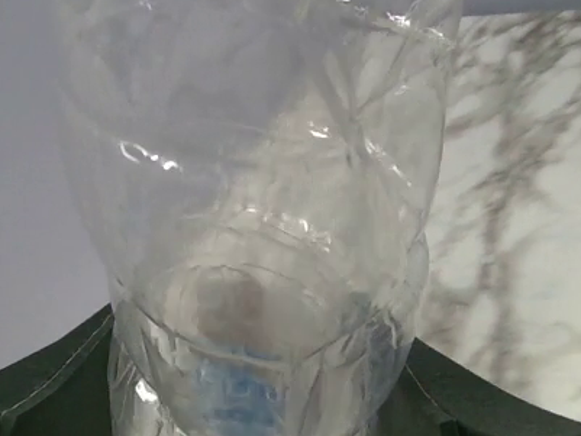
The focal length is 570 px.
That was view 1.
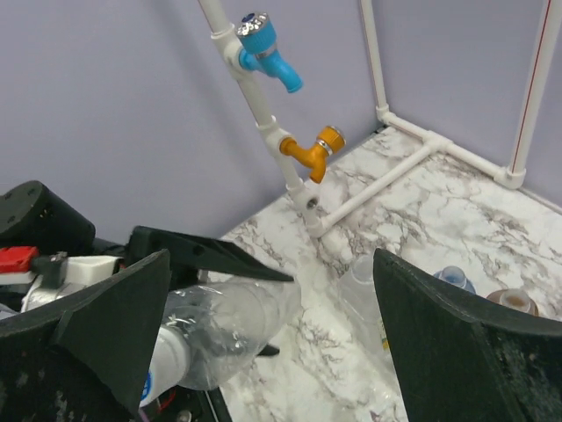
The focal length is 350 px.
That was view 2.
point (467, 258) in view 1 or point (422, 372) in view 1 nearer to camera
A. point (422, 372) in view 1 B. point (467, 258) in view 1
A. point (422, 372) in view 1
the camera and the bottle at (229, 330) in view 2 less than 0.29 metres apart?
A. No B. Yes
B. Yes
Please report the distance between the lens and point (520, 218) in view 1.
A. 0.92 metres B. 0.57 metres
B. 0.57 metres
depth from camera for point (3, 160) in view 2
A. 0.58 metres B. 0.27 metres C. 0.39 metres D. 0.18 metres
A. 0.58 metres
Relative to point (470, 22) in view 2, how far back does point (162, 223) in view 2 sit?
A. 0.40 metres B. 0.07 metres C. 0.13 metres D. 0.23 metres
D. 0.23 metres
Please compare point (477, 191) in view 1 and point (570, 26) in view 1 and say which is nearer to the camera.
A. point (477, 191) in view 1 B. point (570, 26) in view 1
A. point (477, 191) in view 1
